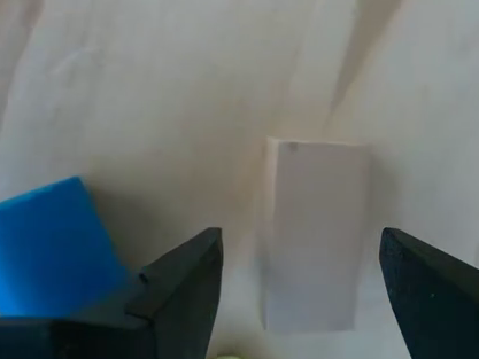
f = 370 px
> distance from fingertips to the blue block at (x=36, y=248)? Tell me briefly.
roughly 3 in
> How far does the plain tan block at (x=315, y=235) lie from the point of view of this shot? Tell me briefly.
Close to 5 in.
